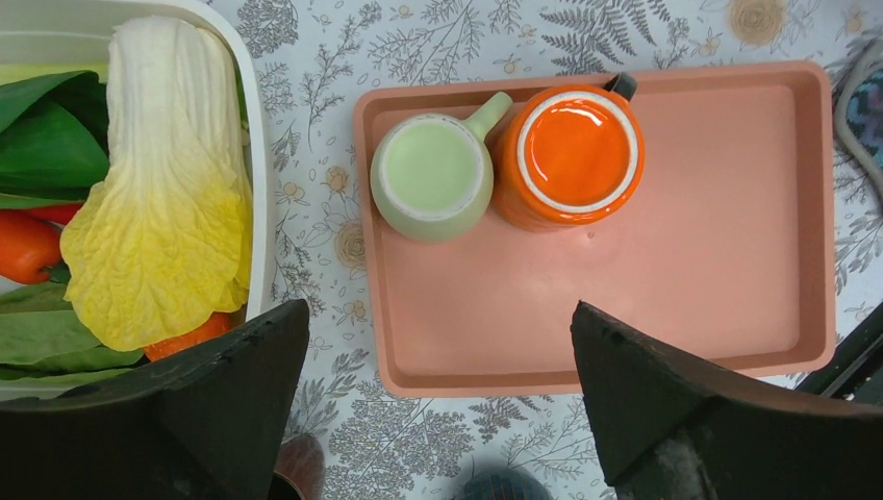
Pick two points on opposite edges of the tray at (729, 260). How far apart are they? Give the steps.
Real size ≈ 33.9 cm
Edge pixels: (365, 249), (832, 216)
Size in pixels = √((832 − 365)² + (249 − 216)²) = 468 px
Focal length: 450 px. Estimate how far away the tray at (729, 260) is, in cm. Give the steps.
Depth = focal length × real size / size in pixels = 450 × 33.9 / 468 = 32.6 cm
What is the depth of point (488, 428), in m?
0.36
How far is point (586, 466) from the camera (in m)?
0.36
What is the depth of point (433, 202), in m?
0.24
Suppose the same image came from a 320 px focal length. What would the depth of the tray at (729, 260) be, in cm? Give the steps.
Depth = focal length × real size / size in pixels = 320 × 33.9 / 468 = 23.2 cm
